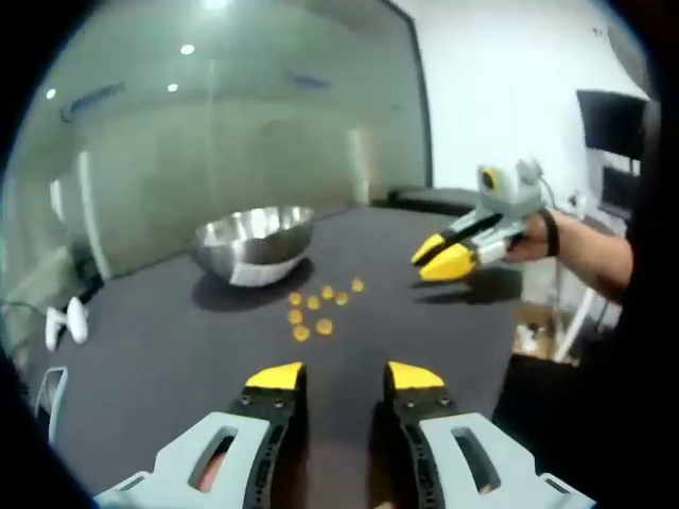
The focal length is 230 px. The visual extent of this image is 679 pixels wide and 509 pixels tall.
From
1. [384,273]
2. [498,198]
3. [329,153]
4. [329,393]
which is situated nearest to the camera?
[329,393]

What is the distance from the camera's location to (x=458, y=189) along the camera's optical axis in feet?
3.973

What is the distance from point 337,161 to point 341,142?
8.7cm

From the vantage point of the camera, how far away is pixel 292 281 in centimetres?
32.0

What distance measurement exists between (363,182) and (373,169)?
0.111m

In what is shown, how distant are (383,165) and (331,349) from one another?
3.521ft

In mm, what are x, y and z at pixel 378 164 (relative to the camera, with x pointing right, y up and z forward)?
(157, 465, 1055)

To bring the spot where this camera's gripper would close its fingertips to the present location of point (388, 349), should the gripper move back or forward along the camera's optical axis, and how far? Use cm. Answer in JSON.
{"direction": "forward", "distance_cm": 6.2}

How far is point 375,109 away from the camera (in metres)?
0.944

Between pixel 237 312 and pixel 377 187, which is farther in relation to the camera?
pixel 377 187

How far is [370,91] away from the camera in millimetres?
890

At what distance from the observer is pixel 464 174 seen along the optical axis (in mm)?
1276

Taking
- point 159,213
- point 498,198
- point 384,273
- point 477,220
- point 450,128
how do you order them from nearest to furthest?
point 498,198 → point 477,220 → point 384,273 → point 159,213 → point 450,128

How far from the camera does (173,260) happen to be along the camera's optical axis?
449mm

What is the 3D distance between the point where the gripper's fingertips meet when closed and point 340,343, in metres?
0.080

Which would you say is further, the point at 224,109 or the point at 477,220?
the point at 224,109

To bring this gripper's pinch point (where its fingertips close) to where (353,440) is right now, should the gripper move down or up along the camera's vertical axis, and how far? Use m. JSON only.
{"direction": "down", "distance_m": 0.065}

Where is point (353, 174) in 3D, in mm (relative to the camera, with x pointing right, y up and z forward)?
(31, 369, 951)

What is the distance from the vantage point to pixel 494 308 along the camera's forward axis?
0.217 metres

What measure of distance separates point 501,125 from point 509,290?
4.420ft

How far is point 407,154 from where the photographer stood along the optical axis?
1218 millimetres

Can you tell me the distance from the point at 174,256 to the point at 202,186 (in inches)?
8.42

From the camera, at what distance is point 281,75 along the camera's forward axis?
0.581 m

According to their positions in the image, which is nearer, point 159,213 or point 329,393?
point 329,393

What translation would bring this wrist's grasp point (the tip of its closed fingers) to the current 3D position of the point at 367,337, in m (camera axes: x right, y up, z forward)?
(0.022, -0.025, 0.079)

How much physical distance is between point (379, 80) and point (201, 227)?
3.755 ft

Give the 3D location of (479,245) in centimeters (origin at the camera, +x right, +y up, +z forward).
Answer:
(13.9, 1.3, 20.7)
